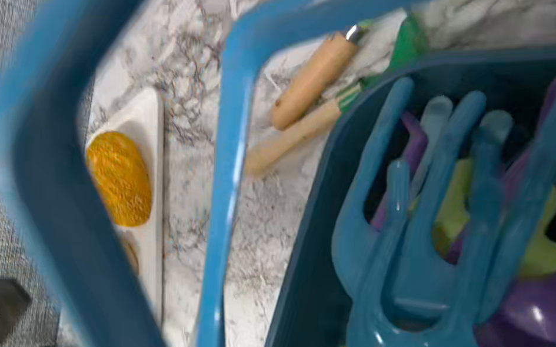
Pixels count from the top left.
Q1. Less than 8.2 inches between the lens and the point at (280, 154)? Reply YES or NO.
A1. NO

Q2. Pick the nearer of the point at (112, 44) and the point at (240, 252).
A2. the point at (112, 44)

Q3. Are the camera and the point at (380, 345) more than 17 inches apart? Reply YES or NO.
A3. NO

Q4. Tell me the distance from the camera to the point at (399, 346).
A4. 6.6 inches

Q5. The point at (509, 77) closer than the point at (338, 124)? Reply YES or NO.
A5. YES

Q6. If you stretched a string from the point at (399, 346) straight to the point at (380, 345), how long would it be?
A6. 0.3 inches

